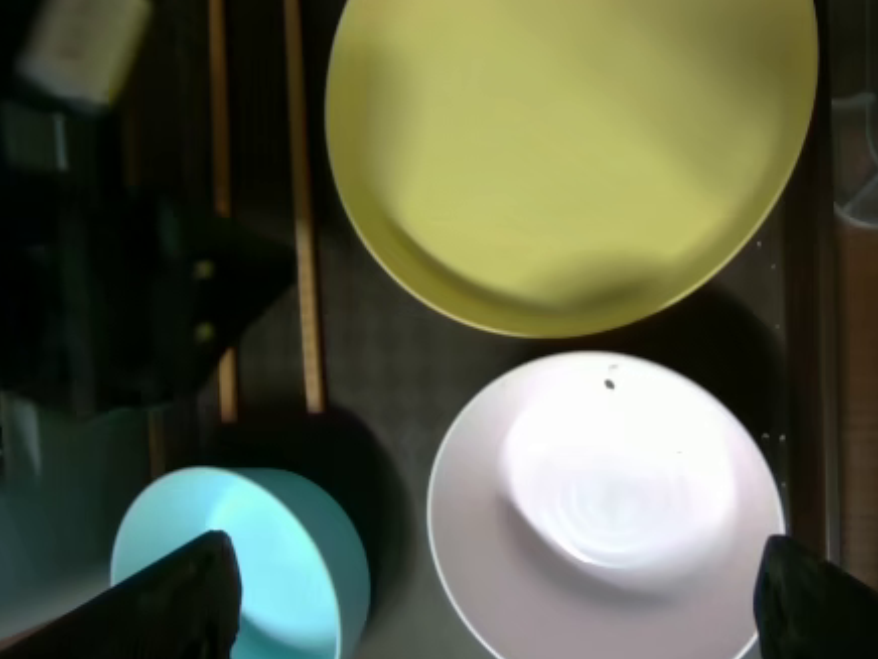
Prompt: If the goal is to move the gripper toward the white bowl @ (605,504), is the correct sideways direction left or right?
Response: Right

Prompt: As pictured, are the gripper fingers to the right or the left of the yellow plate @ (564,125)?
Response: Left

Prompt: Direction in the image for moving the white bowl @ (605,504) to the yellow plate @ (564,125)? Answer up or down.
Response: Up

